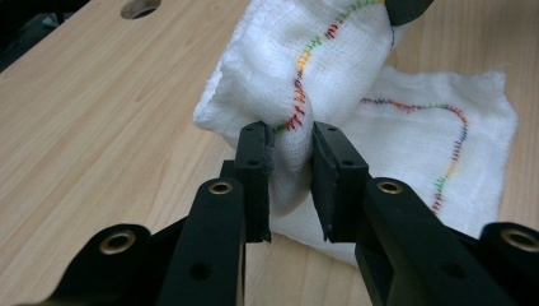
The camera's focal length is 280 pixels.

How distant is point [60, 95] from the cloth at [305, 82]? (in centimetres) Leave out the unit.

25.6

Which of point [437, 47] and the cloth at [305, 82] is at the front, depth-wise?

cloth at [305, 82]

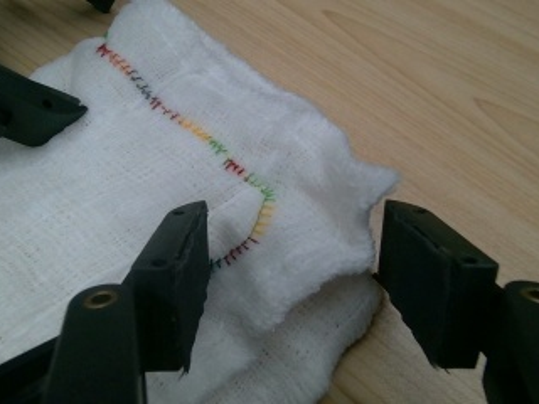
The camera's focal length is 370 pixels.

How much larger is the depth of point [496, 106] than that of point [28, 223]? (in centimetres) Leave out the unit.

5.1

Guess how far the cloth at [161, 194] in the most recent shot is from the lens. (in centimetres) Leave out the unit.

9.6

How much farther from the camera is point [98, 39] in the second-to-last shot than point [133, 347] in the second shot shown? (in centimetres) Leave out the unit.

24.1

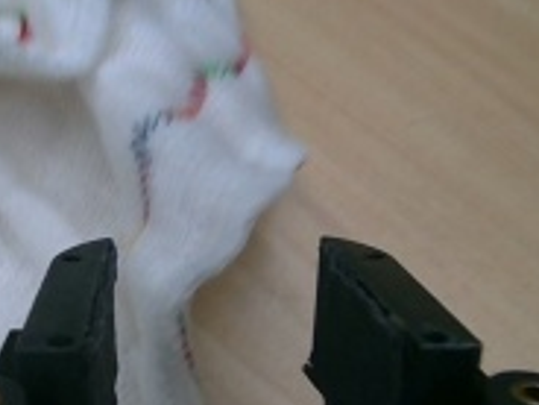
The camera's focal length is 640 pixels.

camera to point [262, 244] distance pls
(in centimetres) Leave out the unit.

17.0

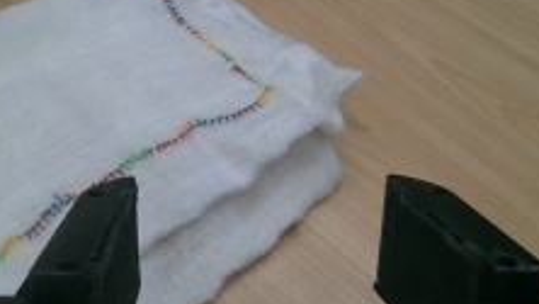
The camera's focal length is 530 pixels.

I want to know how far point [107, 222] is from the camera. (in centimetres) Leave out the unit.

7.7

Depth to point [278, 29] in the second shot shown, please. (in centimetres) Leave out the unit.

16.0

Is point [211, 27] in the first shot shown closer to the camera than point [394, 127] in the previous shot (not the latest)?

No.

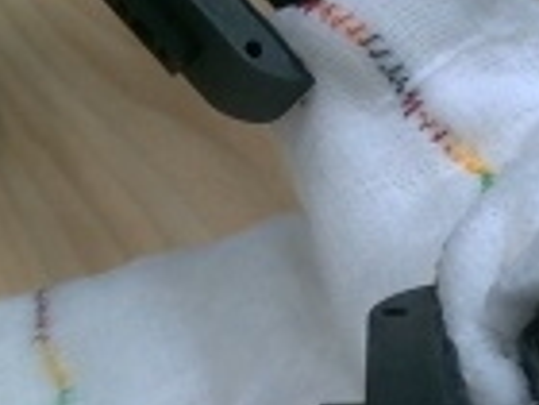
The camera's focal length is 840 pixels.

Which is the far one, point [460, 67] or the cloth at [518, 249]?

point [460, 67]

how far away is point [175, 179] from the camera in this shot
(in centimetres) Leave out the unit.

24.4

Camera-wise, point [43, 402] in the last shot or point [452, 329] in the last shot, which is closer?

point [452, 329] in the last shot

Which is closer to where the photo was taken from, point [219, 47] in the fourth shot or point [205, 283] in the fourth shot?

point [205, 283] in the fourth shot

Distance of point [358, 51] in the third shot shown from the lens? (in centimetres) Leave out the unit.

21.0

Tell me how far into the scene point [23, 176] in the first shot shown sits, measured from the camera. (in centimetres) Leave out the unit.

20.5

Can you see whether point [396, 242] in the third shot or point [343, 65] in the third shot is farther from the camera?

point [343, 65] in the third shot

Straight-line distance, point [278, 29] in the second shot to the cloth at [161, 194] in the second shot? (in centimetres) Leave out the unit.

10.3

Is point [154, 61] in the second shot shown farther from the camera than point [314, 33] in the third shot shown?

No.

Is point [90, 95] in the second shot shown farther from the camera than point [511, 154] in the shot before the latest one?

No.

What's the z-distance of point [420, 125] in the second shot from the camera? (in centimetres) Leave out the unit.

13.8

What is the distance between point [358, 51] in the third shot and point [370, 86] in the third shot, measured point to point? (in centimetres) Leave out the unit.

1.4

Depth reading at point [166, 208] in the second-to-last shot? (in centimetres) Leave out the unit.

17.2

